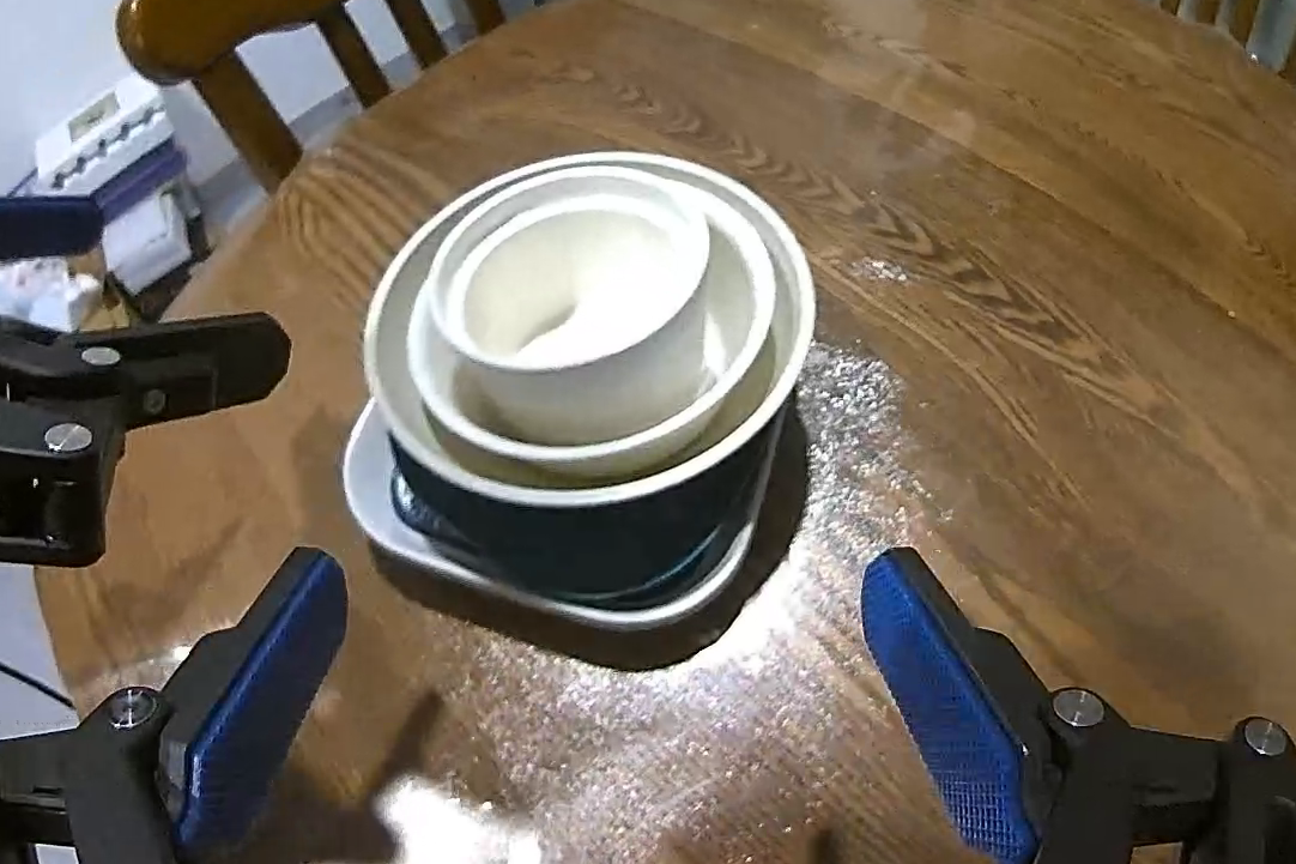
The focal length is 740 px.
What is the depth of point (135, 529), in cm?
27.2
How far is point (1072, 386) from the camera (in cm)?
25.6
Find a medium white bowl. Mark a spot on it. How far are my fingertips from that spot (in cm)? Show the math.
Where the fingertips would meet: at (612, 557), depth ≈ 12.9 cm
Medium white bowl: at (749, 406), depth ≈ 19.9 cm
Ahead = object depth - fingertip depth = 19.9 - 12.9 = 7.0 cm
Right of the fingertips ≈ 3.8 cm
Down from the fingertips ≈ -2.2 cm
Distance = √(ahead² + right² + down²) = √(7.0² + 3.8² + (-2.2)²) = 8.3 cm
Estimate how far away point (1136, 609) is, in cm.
20.0
